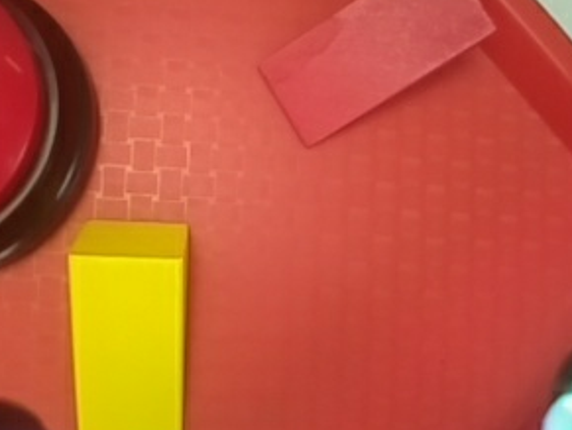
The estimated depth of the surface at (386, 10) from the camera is 19.0 centimetres.
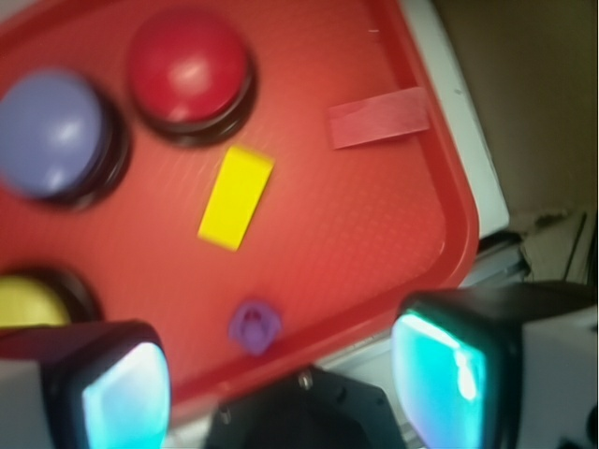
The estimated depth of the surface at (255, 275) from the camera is 22.1 centimetres.
